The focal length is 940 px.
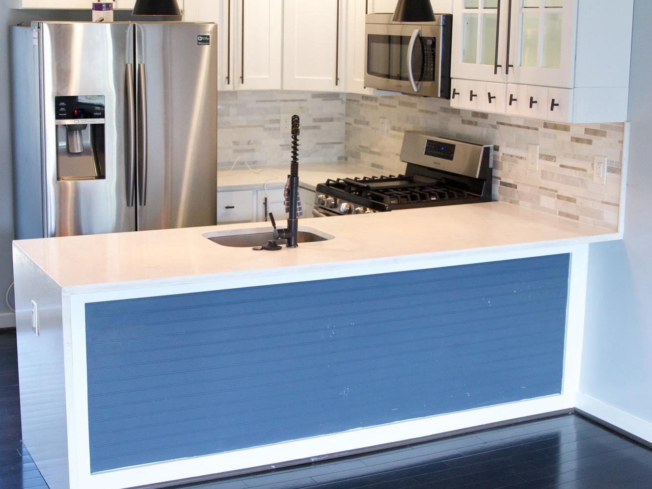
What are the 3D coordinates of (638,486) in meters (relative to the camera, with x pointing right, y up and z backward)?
(1.23, -0.95, -3.76)

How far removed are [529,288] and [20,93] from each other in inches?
115

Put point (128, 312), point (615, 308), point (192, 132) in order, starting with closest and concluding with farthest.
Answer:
point (128, 312), point (615, 308), point (192, 132)

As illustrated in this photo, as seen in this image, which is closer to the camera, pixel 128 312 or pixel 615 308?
pixel 128 312

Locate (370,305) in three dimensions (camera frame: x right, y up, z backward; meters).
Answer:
(0.18, -0.25, -3.90)

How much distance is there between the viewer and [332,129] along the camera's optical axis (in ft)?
20.7

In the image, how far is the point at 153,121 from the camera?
493cm

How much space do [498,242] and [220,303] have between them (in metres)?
1.20

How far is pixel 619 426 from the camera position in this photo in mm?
4289

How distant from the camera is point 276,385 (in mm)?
3777

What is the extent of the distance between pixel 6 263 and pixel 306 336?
2501 millimetres

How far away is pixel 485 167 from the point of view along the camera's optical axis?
4.88 metres

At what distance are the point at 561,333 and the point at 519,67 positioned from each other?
4.10 feet

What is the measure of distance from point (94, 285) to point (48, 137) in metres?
1.80

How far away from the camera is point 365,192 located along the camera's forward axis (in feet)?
16.4

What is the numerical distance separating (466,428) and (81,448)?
1717mm

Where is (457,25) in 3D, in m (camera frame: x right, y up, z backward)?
(0.64, 1.06, -4.53)

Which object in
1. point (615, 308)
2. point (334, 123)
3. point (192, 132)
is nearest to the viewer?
point (615, 308)

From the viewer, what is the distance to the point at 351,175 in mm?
5872

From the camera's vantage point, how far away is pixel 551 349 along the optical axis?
442cm

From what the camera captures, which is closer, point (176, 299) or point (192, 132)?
point (176, 299)

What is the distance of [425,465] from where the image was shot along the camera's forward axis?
3.90 m

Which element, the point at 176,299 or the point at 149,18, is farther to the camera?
the point at 149,18
